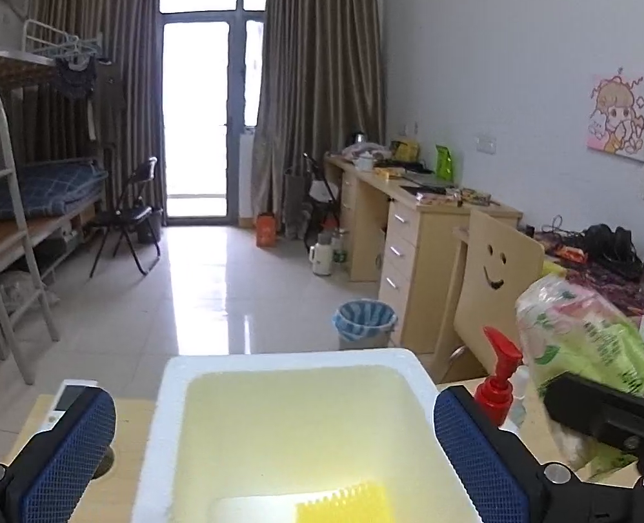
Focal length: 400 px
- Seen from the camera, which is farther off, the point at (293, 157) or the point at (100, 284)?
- the point at (293, 157)
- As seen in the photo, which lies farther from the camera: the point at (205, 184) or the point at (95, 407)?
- the point at (205, 184)
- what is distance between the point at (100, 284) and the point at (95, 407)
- 8.1 ft
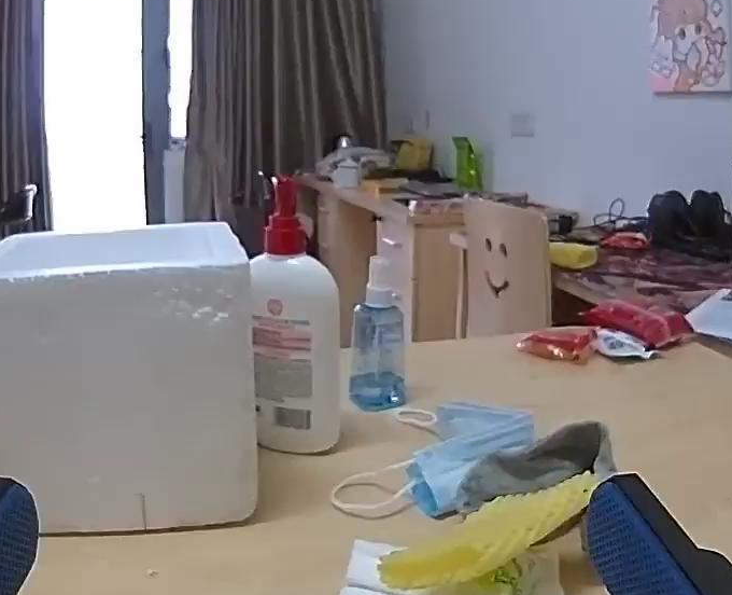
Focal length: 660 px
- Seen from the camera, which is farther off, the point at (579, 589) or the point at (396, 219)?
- the point at (396, 219)
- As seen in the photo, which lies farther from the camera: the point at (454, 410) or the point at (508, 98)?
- the point at (508, 98)
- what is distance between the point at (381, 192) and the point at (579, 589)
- 7.0 ft
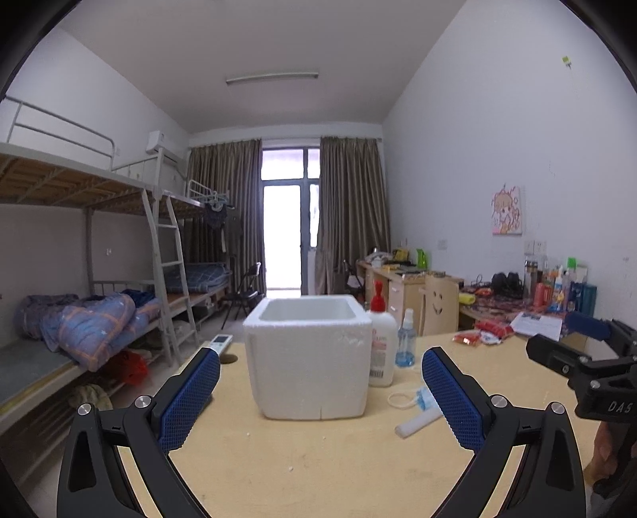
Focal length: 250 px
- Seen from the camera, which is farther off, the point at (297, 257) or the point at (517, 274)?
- the point at (297, 257)
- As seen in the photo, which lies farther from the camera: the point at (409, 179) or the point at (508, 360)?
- the point at (409, 179)
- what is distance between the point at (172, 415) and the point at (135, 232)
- 10.5 ft
